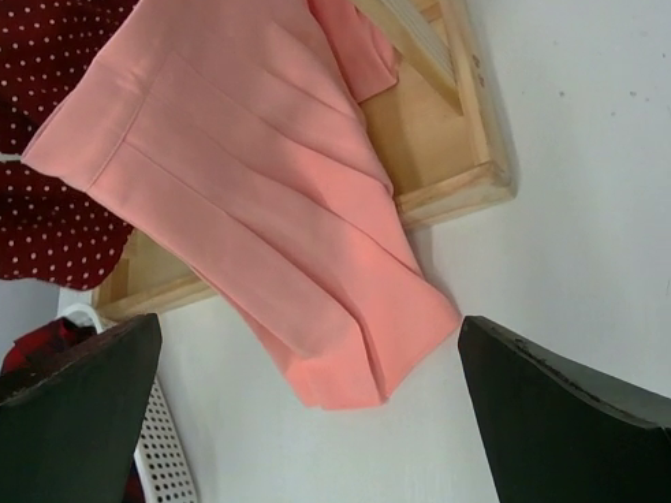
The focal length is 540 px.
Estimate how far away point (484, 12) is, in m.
0.52
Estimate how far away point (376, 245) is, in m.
0.47
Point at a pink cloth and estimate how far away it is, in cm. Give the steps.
Location: (215, 118)
Edges: (124, 24), (456, 311)
Apparent size = sqrt((456 - 124)^2 + (311 - 24)^2) = 439 px
Actual size ≈ 34.2 cm
Distance from the camera = focal length * actual size / apparent size = 540 * 34.2 / 439 = 42.1 cm
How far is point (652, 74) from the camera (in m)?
0.42
